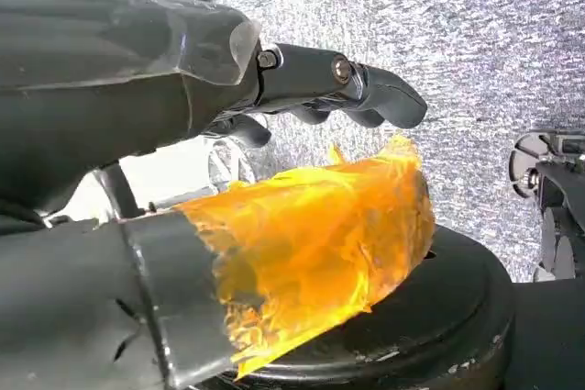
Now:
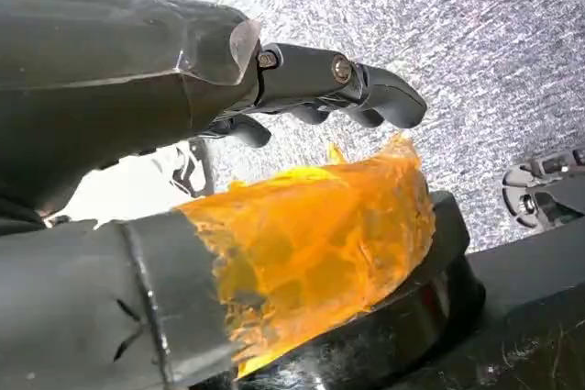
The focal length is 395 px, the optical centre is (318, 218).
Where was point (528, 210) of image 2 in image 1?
[529, 185]
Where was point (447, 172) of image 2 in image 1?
[464, 114]
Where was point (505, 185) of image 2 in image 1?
[516, 149]
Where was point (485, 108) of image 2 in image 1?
[531, 59]
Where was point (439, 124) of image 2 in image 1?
[476, 59]
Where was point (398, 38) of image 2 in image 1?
out of view
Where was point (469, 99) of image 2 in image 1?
[519, 43]
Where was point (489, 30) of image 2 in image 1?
out of view
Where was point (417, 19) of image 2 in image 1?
out of view
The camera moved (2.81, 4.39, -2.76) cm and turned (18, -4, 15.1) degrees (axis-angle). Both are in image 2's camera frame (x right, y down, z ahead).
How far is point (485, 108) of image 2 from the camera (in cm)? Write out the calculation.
In image 1: (531, 59)
Lens distortion: small
Without the rotation = (531, 59) rotated by (-18, 4, -15.1) degrees = (515, 137)
Parallax in x = 515 - 485 = 30 px
Pixels from centre = 515 - 318 = 197 px
Depth = (focal length * move right - pixels from centre * move ahead) / parallax = (395 * 2.81 - 197 * (-2.76)) / 30 = (1109.95 - (-543.72)) / 30 = 1653.67 / 30 = 55.1 cm
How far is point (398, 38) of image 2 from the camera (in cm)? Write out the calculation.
In image 1: out of view, so can't triangulate
Depth: about 60.5 cm
